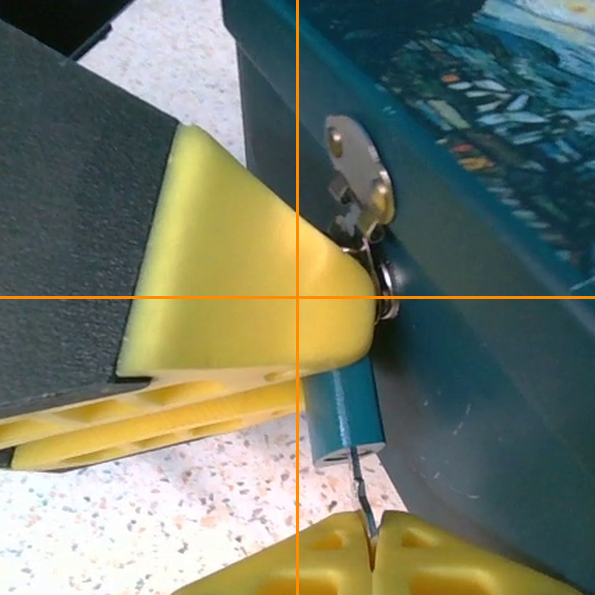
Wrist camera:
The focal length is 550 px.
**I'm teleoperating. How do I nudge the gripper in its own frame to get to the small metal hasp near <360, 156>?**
left 0.1 in, up 2.4 in, forward 0.7 in

